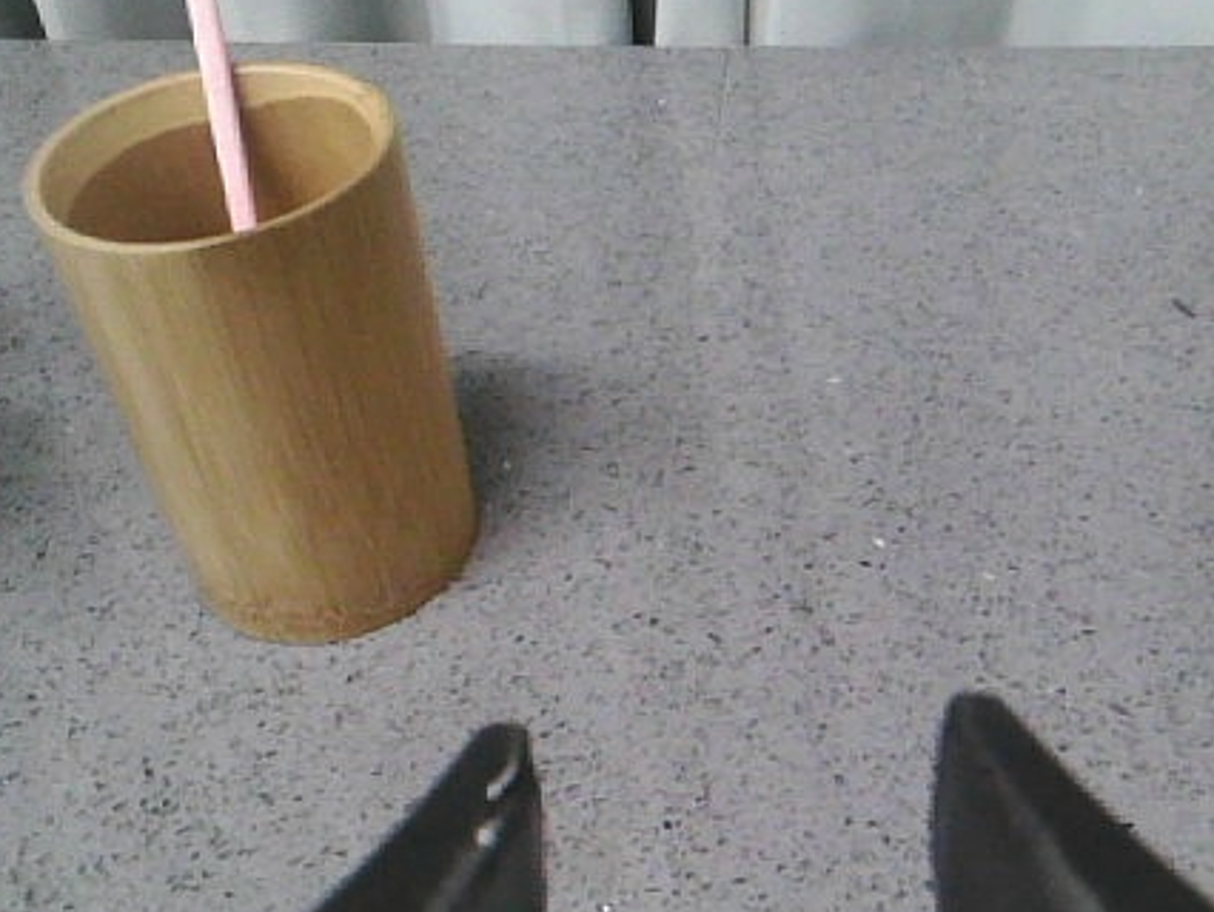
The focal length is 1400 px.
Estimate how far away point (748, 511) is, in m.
0.409
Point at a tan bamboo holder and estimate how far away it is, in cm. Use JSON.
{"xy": [269, 357], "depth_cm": 30.8}
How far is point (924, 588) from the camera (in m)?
0.385
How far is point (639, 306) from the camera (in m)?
0.486
